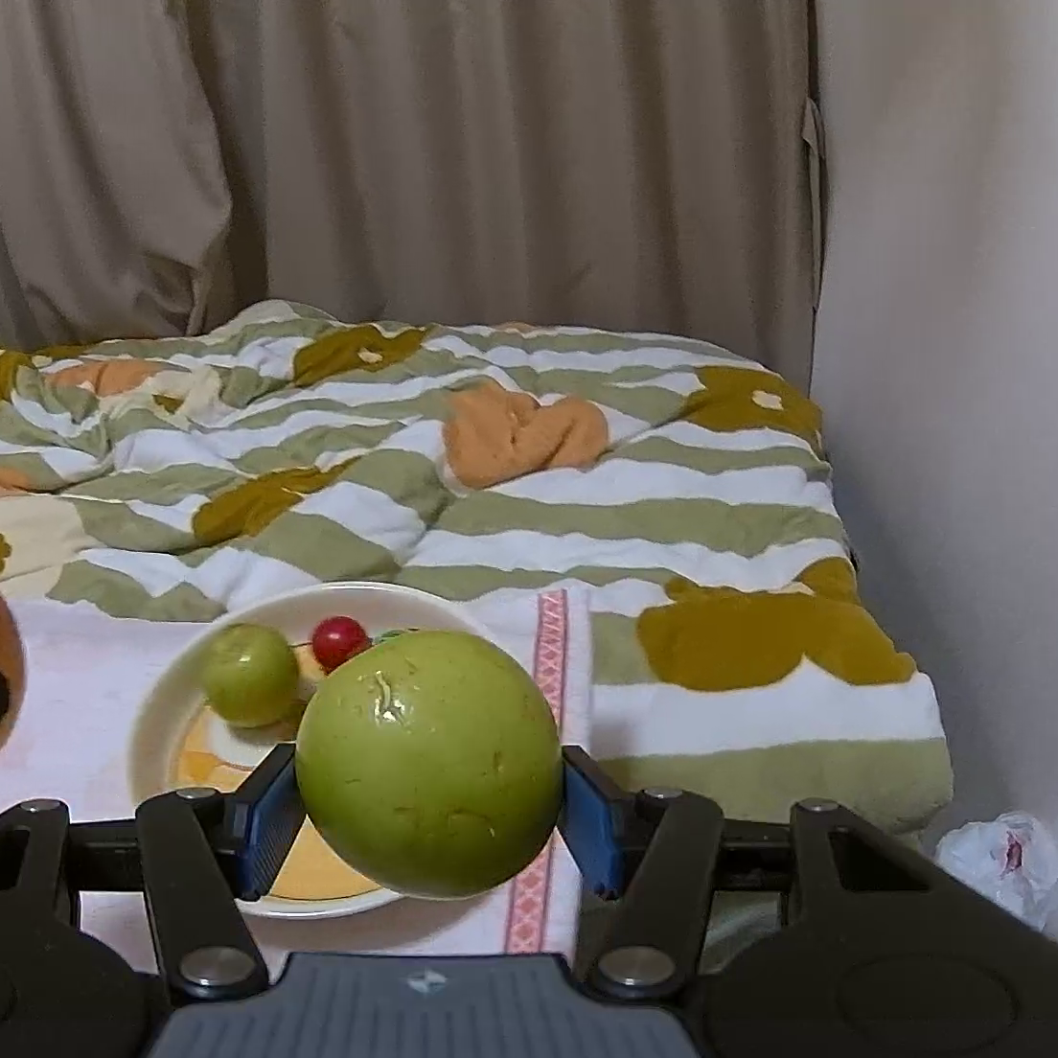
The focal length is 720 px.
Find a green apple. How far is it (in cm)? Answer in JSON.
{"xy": [426, 746], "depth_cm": 11.5}
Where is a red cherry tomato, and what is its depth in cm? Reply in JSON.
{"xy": [331, 633], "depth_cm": 38.3}
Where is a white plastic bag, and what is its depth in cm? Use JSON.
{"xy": [1007, 859], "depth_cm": 46.4}
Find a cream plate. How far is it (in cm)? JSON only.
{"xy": [182, 746], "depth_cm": 35.9}
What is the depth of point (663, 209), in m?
1.185
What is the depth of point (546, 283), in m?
1.310
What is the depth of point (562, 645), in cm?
40.0
